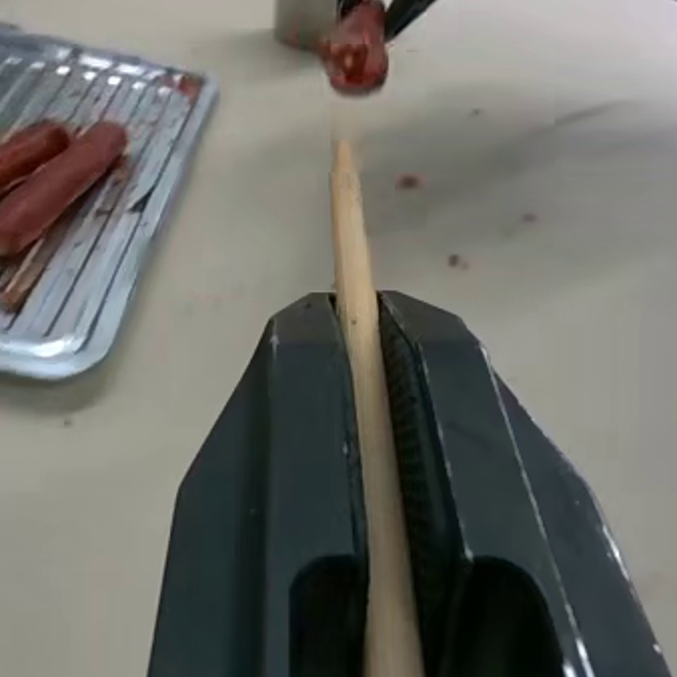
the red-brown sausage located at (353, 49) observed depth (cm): 30.7
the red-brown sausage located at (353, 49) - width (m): 0.026
